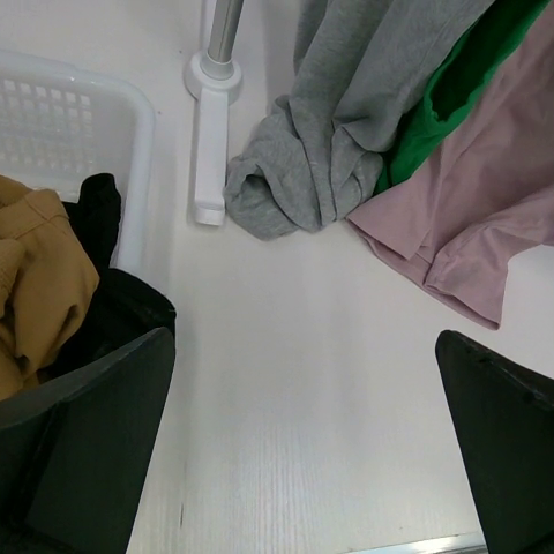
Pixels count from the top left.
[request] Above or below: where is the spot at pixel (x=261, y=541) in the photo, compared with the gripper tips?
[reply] Below.
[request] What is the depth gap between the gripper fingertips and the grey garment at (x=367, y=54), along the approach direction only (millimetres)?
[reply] About 342 millimetres.
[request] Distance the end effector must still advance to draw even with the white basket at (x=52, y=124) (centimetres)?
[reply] About 25.0 centimetres.
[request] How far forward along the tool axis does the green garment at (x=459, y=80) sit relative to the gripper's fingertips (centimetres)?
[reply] About 26.3 centimetres.
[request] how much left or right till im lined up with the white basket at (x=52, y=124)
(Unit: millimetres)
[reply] 214 millimetres left.
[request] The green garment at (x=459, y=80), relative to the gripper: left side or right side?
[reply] Right.
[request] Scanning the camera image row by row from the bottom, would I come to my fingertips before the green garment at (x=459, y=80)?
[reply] Yes.
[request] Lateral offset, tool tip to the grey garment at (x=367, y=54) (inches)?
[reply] 1.9 inches right.
